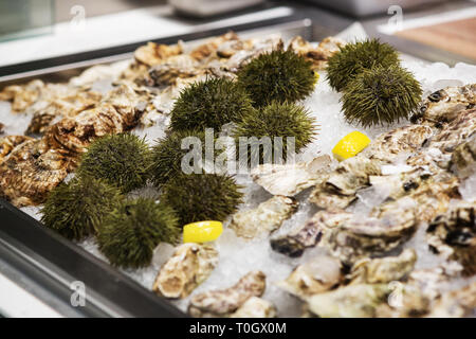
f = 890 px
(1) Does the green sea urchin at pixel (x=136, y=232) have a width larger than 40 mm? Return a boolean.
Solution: true
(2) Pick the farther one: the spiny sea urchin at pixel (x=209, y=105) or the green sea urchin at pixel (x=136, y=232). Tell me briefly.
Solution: Looks like the spiny sea urchin.
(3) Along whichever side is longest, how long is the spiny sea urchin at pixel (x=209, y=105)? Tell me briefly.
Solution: I'd say 94 mm.
